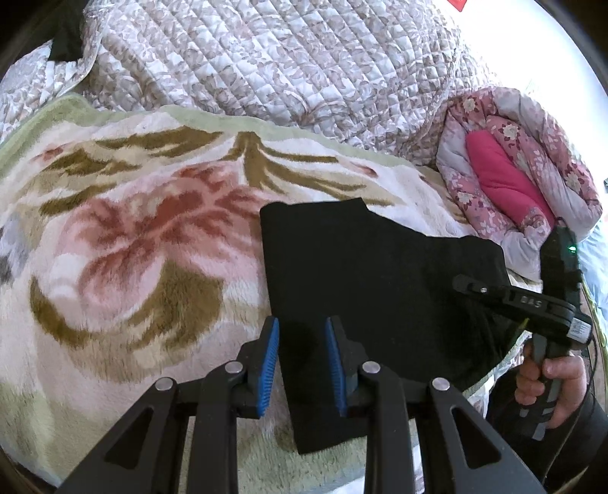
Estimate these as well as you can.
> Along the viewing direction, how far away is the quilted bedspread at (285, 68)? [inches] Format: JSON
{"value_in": 12.8}
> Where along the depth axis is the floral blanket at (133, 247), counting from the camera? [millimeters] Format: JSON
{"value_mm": 155}
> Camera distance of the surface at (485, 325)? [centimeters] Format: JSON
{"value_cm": 19.1}
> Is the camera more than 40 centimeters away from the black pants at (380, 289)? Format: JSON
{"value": false}
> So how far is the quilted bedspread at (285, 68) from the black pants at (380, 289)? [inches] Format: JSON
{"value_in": 16.4}
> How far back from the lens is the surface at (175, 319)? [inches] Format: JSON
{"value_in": 5.1}
